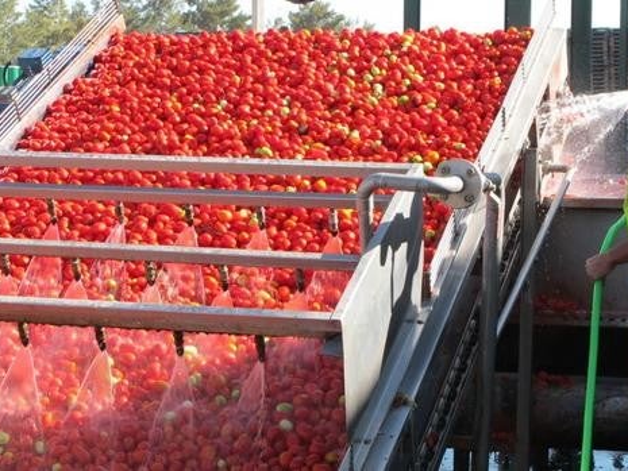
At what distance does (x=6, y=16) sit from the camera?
237ft

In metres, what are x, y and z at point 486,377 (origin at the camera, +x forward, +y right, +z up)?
(5.27, 0.65, -0.53)

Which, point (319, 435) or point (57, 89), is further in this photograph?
point (57, 89)

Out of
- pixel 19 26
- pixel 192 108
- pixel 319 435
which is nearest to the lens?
pixel 319 435

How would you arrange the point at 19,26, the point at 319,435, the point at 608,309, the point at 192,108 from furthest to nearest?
1. the point at 19,26
2. the point at 192,108
3. the point at 608,309
4. the point at 319,435

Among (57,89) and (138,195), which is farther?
(57,89)

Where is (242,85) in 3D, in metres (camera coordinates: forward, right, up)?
(8.13, -0.42, 0.87)

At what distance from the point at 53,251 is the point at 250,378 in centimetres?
88

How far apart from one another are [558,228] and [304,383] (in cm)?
220

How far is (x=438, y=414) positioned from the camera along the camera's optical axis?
17.0ft

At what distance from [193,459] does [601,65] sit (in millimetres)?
9749

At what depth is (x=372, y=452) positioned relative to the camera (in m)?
4.49

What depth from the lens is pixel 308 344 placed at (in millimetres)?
4887

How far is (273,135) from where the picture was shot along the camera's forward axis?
736 cm

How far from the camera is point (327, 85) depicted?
7.96m

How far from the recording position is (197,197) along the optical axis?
212 inches

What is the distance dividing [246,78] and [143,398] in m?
3.57

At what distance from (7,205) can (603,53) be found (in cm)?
790

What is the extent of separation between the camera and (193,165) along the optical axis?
5.25m

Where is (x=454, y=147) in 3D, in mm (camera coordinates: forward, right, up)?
(6937, 697, 435)

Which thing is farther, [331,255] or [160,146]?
[160,146]

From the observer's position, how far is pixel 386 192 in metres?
6.27

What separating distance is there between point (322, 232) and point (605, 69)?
7674mm
